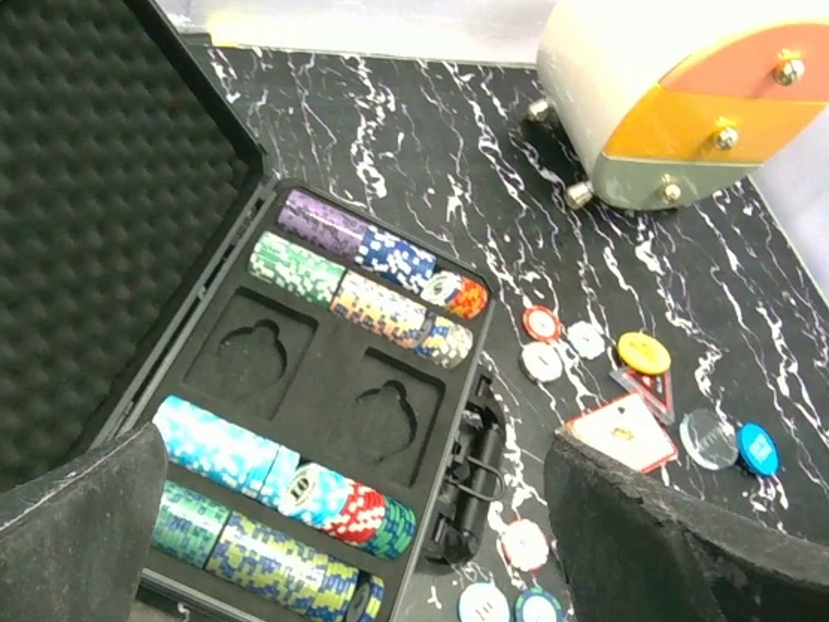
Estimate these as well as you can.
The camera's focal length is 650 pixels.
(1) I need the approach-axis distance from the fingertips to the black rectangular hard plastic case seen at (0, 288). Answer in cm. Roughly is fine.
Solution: 19
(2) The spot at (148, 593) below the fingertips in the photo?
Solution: yes
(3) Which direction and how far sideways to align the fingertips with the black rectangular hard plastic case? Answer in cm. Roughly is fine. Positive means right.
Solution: -21
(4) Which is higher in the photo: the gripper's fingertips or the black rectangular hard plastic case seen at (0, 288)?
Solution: the black rectangular hard plastic case seen at (0, 288)
